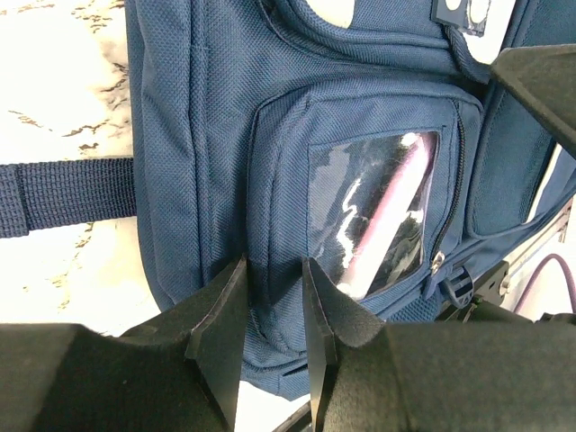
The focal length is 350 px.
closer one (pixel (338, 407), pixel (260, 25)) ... pixel (338, 407)
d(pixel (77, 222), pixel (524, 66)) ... 20.9 cm
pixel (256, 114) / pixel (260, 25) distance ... 3.0 cm
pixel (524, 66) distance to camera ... 16.3 cm
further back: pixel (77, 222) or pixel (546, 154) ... pixel (546, 154)
